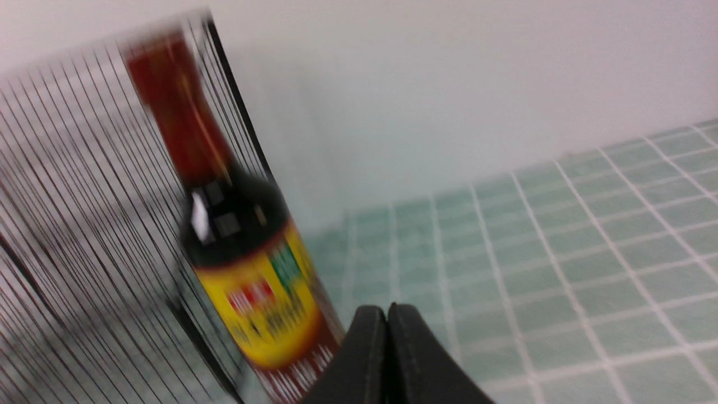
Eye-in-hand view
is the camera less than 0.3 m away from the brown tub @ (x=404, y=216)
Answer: I don't see a brown tub.
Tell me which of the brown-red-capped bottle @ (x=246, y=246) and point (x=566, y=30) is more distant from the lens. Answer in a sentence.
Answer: It's point (x=566, y=30).
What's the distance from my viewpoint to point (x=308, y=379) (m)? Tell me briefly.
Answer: Roughly 0.287 m from the viewpoint.
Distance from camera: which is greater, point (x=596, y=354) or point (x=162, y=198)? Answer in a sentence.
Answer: Point (x=162, y=198) is more distant.
